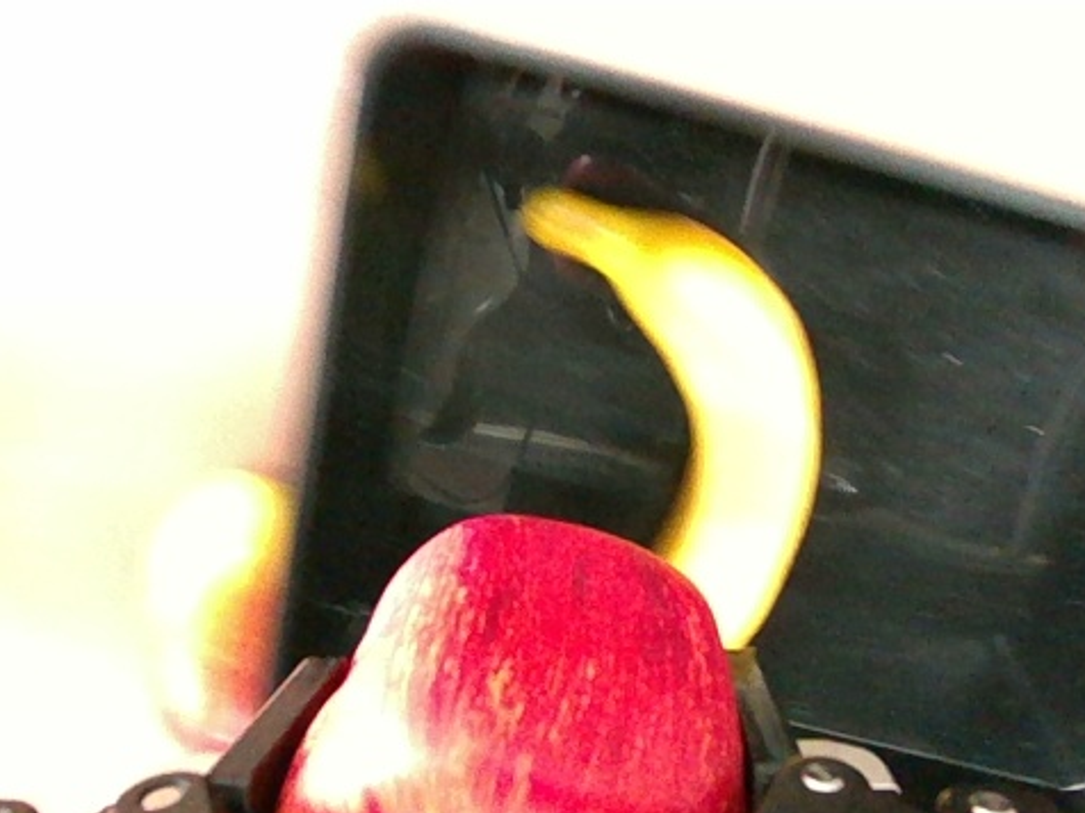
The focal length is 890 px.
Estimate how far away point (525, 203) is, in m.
0.273
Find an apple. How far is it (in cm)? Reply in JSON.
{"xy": [527, 732], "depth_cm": 10.7}
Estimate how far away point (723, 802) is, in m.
0.111
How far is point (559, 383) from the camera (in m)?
0.297
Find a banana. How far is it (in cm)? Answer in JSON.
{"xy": [725, 329], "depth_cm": 25.4}
